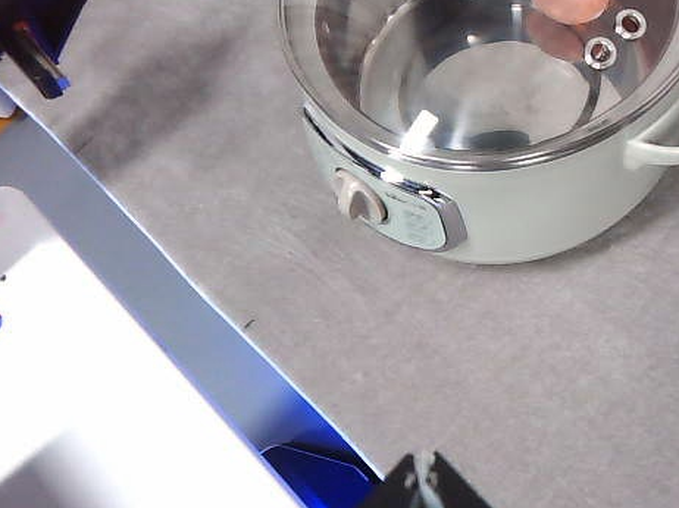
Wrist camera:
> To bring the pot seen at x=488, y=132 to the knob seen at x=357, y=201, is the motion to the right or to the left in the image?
left
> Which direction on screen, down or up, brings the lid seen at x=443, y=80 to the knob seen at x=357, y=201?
down
